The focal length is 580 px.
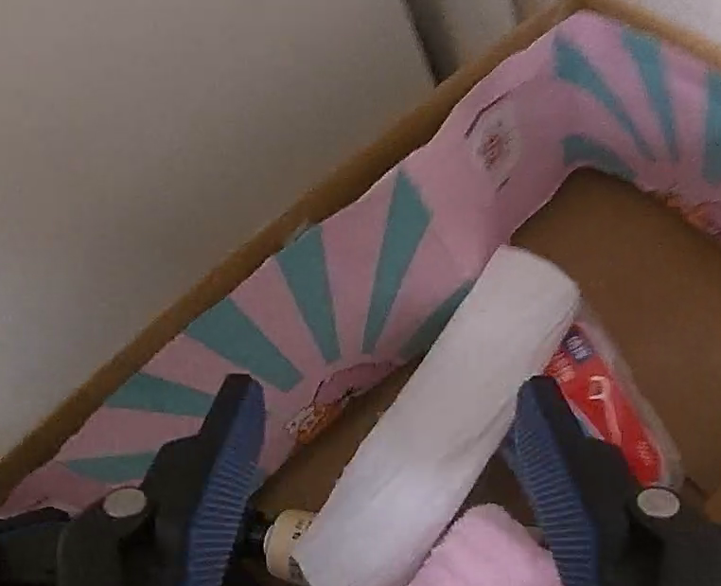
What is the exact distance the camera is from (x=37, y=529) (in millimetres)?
77

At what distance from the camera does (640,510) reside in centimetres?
7.4

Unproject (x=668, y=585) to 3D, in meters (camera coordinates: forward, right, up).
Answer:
(0.060, 0.039, -0.039)

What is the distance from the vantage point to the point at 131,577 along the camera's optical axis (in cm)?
6.9

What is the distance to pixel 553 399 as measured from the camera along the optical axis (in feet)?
0.349

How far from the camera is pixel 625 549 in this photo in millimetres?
72

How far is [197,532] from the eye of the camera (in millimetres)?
79

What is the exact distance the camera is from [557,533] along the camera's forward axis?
0.288ft

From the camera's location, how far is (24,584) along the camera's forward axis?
66 millimetres

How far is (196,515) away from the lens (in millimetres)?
80
